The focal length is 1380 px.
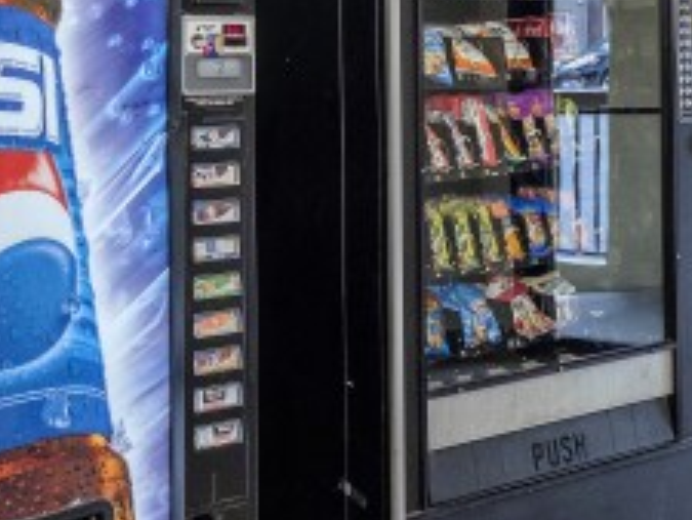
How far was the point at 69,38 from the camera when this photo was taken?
74.8 inches

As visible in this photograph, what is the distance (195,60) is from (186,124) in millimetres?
99

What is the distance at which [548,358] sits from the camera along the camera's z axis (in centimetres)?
297

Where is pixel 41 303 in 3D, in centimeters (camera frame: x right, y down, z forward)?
(-42, 6, 190)

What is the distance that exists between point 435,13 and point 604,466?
1.02m

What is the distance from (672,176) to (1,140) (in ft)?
5.61

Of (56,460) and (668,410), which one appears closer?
(56,460)

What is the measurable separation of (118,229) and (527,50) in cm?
130

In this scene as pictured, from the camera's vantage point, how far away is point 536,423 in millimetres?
2851

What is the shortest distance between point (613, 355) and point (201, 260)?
3.89 feet

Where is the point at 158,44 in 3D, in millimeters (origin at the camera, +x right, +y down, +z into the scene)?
(-278, -318, 2011)

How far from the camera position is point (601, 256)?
3.16m

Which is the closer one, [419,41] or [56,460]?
[56,460]

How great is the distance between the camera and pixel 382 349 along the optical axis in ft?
8.62

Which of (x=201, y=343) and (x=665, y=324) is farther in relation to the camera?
(x=665, y=324)

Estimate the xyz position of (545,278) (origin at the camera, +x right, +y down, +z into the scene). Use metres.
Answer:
(0.43, 0.04, 3.06)

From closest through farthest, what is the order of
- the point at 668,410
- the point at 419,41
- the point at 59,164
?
the point at 59,164, the point at 419,41, the point at 668,410

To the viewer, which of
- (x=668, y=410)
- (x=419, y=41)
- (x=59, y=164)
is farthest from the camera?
(x=668, y=410)

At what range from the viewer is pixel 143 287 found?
79.7 inches

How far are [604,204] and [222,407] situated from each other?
132 centimetres

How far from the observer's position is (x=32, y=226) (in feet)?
6.17

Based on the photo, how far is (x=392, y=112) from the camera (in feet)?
8.46

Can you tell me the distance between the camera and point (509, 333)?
3.00m
